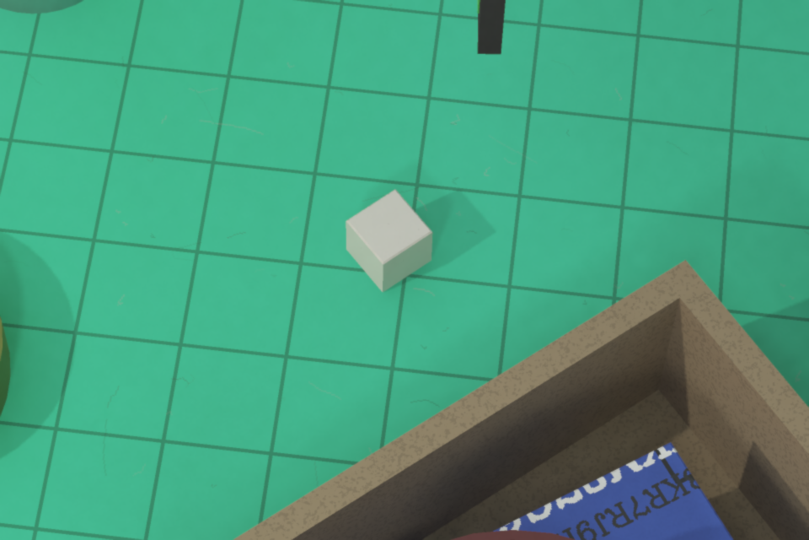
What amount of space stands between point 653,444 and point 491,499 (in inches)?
2.47

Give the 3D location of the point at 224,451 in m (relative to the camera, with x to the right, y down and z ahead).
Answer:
(-0.065, 0.066, 0.944)

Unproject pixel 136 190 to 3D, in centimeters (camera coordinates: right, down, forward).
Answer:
(-10.2, -3.0, 99.5)

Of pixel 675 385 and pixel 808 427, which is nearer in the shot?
pixel 808 427

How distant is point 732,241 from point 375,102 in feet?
0.49

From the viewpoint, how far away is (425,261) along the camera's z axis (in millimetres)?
979

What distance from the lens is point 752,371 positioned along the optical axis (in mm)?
878

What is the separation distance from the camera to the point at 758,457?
90.5 cm

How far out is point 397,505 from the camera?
88.3cm

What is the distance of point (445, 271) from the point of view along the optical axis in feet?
3.22

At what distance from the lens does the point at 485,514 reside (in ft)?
3.05

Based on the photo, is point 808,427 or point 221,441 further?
point 221,441

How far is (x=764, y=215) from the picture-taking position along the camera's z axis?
3.259 feet

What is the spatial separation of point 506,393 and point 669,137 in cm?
17.8

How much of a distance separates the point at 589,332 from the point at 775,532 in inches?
4.27

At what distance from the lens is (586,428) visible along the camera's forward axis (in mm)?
939

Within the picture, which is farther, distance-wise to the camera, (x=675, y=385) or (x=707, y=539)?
(x=675, y=385)

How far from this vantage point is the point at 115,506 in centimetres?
93.3

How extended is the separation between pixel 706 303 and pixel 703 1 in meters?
0.19

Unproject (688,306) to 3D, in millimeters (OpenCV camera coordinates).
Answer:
(97, 12, 890)
